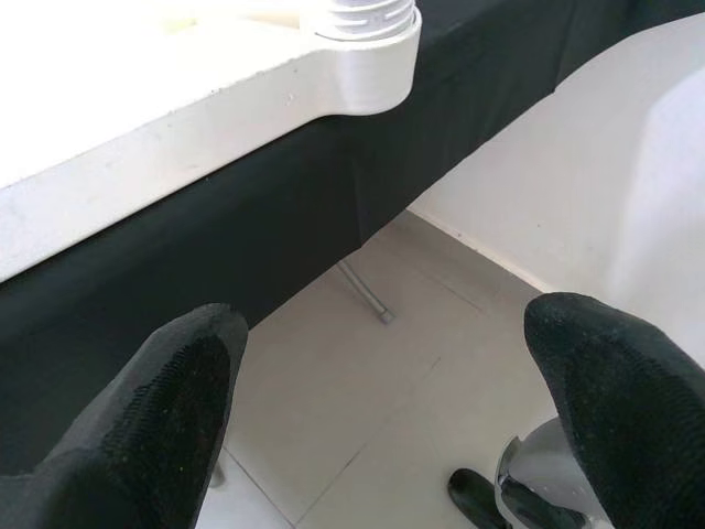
i need the depth for the corner socket located at (364, 45)
Measure in centimetres. Number only.
=> 21.7
Verify: the spot at pixel (518, 273) has smaller depth from the camera than the spot at pixel (252, 204). Return a boolean.
=> false
Tell me if the spot at pixel (355, 222) is beyond 10 cm from the camera. Return a boolean.
=> true
